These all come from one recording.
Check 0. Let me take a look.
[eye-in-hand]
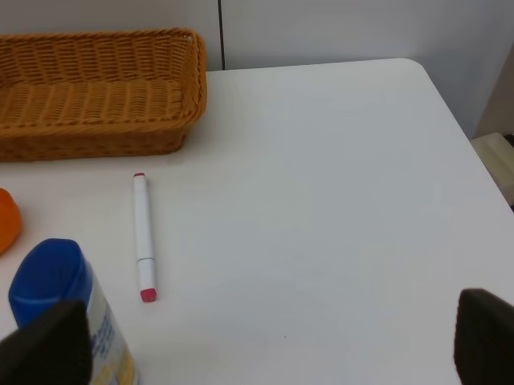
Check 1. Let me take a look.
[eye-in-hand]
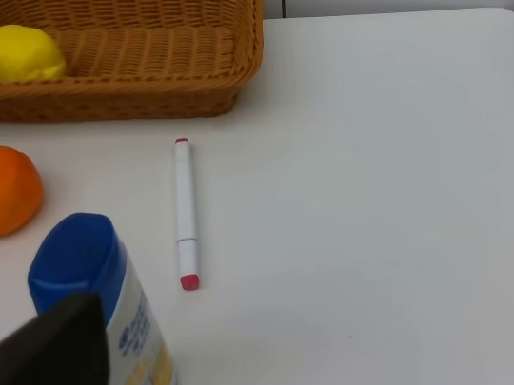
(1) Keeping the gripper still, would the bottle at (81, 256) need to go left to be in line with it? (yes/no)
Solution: No
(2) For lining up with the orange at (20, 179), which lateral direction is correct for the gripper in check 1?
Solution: Left
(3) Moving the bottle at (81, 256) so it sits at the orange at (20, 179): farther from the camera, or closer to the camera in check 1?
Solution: Farther
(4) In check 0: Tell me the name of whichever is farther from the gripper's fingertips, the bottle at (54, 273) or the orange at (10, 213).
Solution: The orange
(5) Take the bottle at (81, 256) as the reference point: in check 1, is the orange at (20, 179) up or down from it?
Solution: Up
